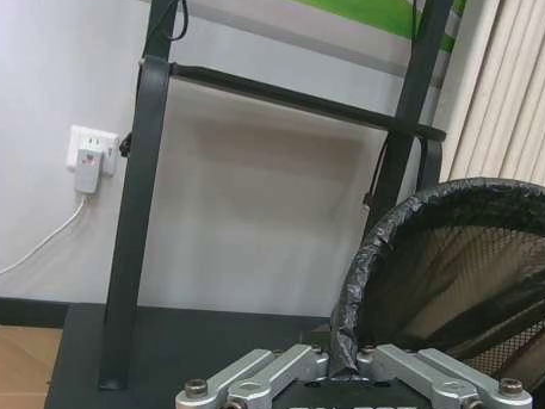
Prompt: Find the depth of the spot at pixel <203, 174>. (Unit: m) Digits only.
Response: 1.042

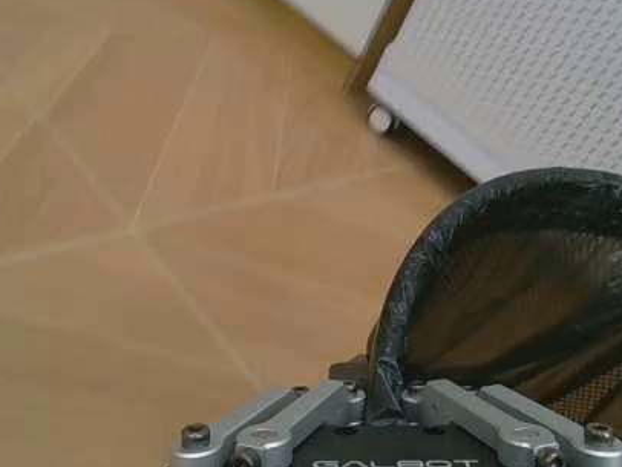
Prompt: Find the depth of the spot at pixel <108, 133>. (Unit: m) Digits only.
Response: 0.738

